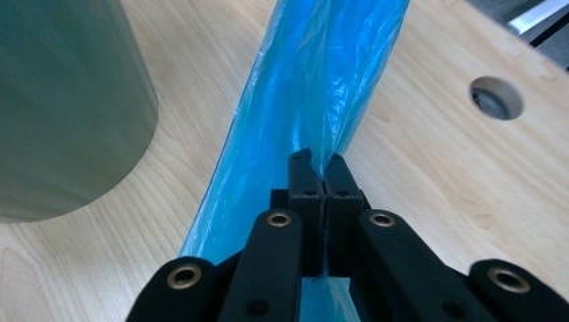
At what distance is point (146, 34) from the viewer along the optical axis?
0.911ft

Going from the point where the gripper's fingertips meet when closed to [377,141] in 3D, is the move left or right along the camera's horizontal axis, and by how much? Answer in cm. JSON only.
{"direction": "right", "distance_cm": 6.9}

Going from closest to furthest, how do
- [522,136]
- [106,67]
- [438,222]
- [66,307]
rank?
[106,67] → [66,307] → [438,222] → [522,136]

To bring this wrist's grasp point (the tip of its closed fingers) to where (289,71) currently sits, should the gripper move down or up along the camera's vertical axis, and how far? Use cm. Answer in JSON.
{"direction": "up", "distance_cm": 5.6}

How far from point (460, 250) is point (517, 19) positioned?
1406mm

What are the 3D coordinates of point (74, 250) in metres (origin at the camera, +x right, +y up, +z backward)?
(-0.141, -0.060, -0.195)

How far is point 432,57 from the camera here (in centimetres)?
28.5

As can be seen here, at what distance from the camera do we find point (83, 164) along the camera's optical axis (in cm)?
17.3

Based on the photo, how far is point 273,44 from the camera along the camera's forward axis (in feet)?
0.560

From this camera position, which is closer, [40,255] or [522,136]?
[40,255]

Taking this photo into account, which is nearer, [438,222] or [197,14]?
[438,222]

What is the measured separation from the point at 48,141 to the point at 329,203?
14.5 cm

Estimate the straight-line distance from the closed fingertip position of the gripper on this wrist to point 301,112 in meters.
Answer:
0.042

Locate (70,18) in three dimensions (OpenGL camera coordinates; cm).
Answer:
(-8.9, 6.0, -12.1)

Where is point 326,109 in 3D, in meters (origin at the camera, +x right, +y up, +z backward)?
(0.019, 0.022, -0.127)

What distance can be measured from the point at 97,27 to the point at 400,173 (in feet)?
0.711

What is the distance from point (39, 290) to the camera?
18.4cm

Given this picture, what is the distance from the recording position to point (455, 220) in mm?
217

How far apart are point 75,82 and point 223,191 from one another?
88 mm

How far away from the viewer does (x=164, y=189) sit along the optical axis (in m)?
0.216

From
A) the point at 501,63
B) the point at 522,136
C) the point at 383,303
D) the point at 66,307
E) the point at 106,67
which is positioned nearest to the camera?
the point at 383,303

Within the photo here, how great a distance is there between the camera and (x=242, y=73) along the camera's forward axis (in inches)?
10.40

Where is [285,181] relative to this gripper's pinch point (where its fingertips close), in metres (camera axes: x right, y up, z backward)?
(-0.008, -0.004, -0.031)

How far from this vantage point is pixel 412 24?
302mm

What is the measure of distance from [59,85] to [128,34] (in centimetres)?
6.1

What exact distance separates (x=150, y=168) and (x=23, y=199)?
0.248ft

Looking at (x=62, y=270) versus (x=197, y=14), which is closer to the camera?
(x=62, y=270)
